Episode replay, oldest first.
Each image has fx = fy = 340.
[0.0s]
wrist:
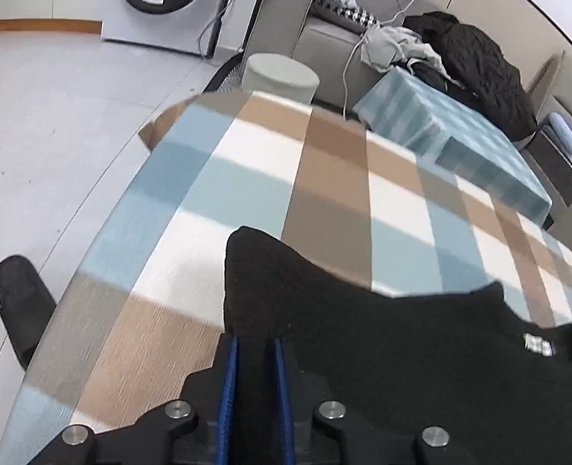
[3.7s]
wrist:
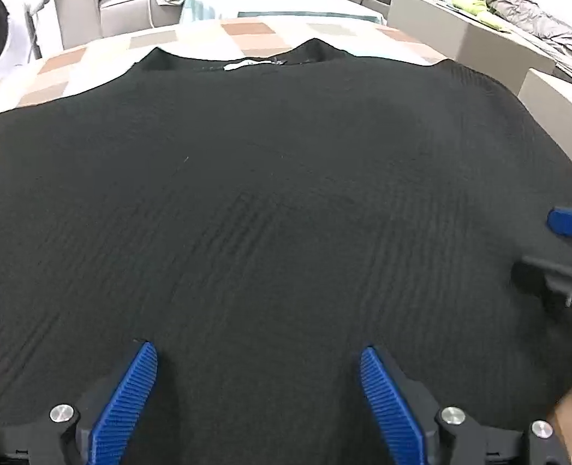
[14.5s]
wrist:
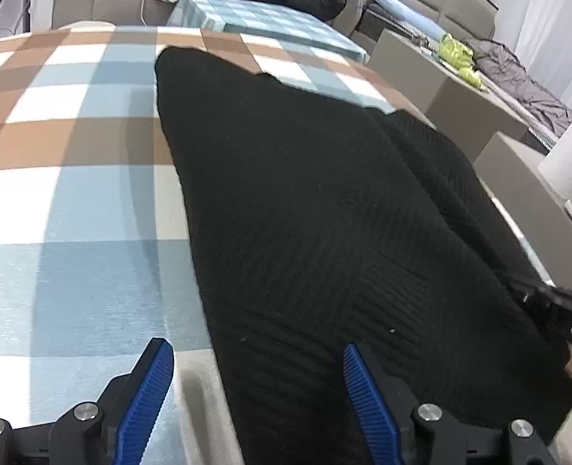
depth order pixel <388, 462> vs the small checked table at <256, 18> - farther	the small checked table at <256, 18>
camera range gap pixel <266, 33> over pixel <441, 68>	0.22 m
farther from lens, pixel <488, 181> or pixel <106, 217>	pixel <488, 181>
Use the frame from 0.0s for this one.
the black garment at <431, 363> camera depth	0.20 m
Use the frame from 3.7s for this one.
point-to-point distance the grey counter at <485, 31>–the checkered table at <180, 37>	0.81 m
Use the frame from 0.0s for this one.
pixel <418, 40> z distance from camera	1.34 m
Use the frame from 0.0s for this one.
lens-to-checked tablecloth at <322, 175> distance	0.31 m
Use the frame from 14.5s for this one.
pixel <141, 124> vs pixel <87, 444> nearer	pixel <87, 444>
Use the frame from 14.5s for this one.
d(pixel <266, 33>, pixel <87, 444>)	1.24 m
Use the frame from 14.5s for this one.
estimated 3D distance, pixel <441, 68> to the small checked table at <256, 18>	0.73 m
